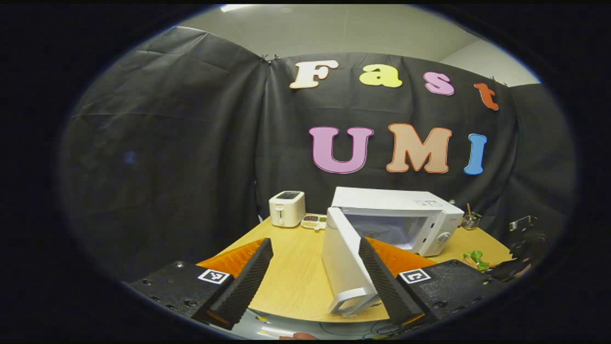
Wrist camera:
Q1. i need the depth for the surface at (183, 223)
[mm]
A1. 582

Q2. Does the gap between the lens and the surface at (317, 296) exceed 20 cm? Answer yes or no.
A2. yes

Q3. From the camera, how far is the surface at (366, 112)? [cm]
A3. 76.8

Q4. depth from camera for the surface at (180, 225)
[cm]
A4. 56.3

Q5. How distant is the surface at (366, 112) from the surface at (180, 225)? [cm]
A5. 102.9

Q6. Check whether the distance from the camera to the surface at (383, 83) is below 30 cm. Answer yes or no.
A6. no

